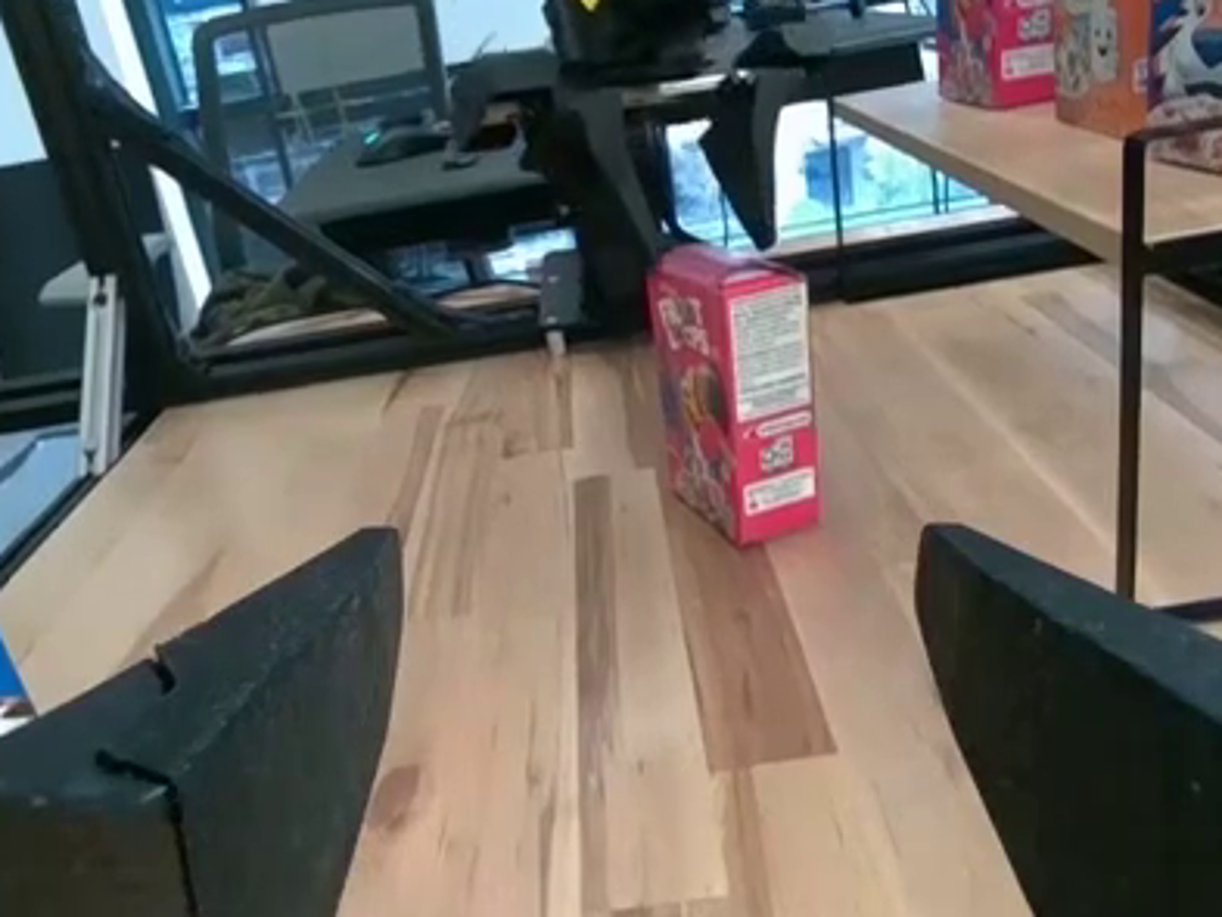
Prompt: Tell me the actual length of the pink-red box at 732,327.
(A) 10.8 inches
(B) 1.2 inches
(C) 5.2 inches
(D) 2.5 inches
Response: (C) 5.2 inches

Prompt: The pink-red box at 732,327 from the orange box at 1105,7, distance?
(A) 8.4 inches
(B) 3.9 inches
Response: (A) 8.4 inches

